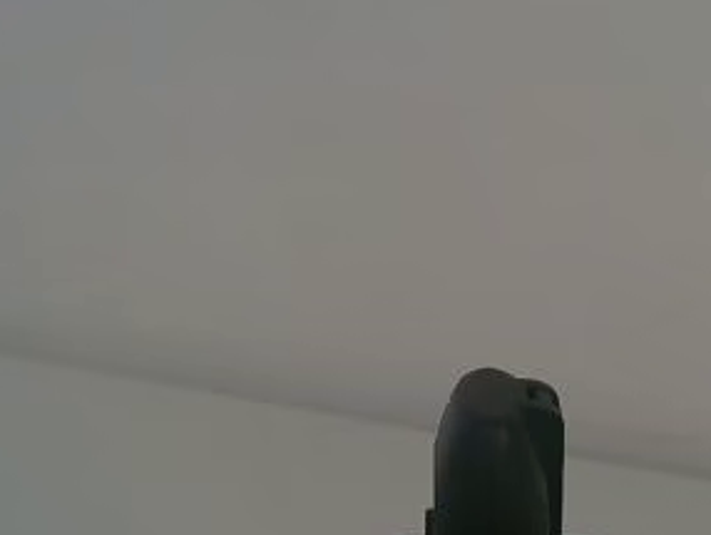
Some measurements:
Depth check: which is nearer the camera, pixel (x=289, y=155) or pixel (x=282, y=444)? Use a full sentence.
Between pixel (x=289, y=155) and pixel (x=282, y=444), the one that comes first in depth is pixel (x=282, y=444).

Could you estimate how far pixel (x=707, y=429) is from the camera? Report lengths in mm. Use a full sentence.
Relative to the camera, pixel (x=707, y=429) sits at a depth of 424mm.

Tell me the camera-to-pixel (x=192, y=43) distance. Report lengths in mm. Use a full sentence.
In this image, the depth of pixel (x=192, y=43) is roughly 483mm.

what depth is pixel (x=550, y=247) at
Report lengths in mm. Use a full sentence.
In this image, the depth of pixel (x=550, y=247) is roughly 434mm.

